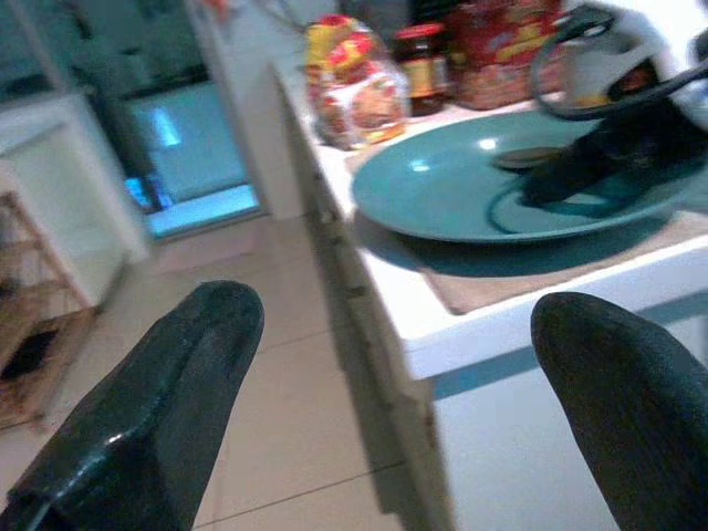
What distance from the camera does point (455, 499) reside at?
350mm

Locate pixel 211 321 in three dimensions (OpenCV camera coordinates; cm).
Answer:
(-2.5, 1.0, 7.8)

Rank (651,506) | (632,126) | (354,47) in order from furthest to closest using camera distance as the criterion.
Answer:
(354,47) → (632,126) → (651,506)

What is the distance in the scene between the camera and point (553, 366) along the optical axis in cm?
9.4

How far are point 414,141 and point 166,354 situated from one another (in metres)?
0.36

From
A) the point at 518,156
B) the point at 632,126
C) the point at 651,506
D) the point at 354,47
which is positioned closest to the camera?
the point at 651,506

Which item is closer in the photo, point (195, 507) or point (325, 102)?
point (195, 507)

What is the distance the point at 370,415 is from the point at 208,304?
102.1cm

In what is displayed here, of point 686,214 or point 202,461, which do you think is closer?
point 202,461

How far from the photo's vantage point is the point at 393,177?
1.202 ft

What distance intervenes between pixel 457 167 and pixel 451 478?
0.25 m

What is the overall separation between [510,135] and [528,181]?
9.9cm

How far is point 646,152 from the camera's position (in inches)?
9.81

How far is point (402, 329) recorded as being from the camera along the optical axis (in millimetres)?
244

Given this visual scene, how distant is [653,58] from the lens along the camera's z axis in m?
0.23

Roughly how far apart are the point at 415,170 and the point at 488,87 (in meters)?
0.23

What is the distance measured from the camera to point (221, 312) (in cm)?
8.3

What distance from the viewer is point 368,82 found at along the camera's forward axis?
50.9 centimetres

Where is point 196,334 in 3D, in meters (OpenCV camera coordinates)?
(-0.026, 0.011, 0.073)

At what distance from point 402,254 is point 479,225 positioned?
0.186 ft

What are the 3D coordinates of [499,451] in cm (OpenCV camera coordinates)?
(10.3, 13.5, 32.6)

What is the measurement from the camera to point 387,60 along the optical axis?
1.727 feet

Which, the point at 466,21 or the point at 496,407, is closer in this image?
the point at 496,407
